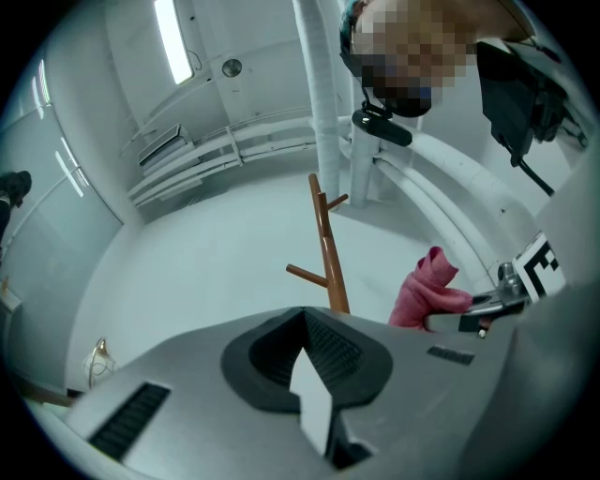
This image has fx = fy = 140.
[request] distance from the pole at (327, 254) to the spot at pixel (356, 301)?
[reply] Roughly 42.7 cm.
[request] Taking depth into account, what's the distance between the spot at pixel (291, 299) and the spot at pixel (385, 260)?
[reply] Around 51.7 cm.
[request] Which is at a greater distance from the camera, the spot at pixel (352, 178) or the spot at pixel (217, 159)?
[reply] It would be the spot at pixel (217, 159).
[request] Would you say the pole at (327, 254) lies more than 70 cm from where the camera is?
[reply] No.
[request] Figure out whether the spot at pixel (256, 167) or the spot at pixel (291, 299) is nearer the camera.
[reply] That would be the spot at pixel (291, 299).
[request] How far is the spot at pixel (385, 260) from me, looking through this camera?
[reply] I'd say 67.0 cm.
